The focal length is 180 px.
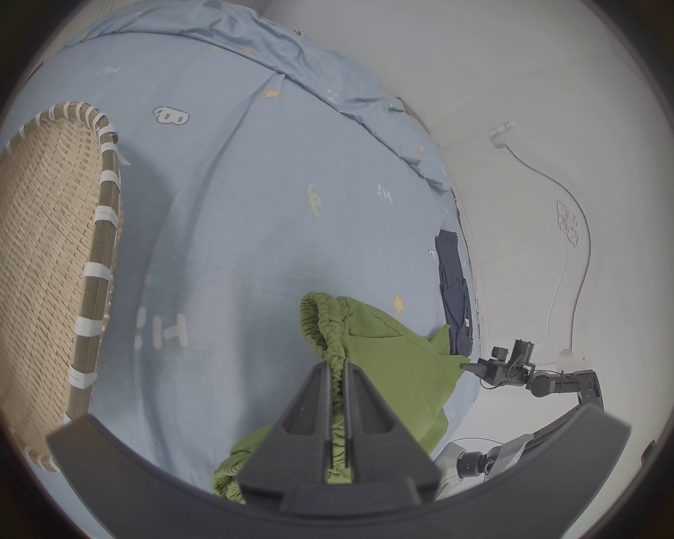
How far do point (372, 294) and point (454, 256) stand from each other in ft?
1.636

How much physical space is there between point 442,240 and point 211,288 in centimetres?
61.8

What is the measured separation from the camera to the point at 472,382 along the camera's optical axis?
0.552 metres

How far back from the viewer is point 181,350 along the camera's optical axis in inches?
4.49

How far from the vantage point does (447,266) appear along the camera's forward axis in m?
0.521

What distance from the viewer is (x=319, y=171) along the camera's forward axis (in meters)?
0.267

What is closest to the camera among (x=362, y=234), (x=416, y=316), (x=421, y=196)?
(x=362, y=234)

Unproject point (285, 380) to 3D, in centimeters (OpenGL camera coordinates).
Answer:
(-5.2, -11.3, -16.5)

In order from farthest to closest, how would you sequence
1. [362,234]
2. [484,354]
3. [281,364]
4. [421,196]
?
[484,354]
[421,196]
[362,234]
[281,364]

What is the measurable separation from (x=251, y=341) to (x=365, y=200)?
294 millimetres

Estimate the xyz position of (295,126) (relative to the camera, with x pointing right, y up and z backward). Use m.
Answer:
(-0.070, 0.245, -0.258)

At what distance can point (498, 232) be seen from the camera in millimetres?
728

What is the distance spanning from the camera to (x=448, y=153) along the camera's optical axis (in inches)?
39.31

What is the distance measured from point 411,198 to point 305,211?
379 millimetres

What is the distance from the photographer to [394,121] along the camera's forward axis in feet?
1.503

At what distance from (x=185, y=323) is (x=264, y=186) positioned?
0.170 m

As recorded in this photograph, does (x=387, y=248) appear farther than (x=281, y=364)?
Yes

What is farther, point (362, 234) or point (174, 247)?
point (362, 234)

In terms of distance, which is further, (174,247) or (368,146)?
(368,146)

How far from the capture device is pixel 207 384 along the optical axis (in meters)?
0.120

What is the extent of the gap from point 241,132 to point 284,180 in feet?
0.309

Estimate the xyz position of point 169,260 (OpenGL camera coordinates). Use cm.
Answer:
(-14.4, 0.8, -12.2)

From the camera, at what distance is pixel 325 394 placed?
0.214 ft
